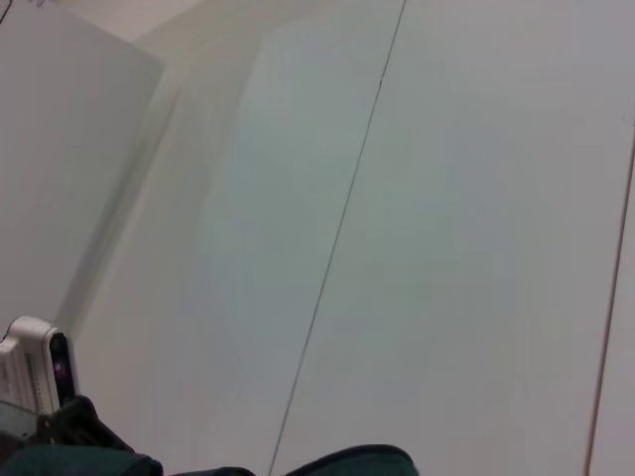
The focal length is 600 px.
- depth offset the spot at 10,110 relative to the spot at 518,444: 87.5 centimeters
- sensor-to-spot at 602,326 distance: 54.7 centimeters
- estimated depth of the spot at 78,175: 148.0 centimeters
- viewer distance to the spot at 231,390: 87.0 centimeters
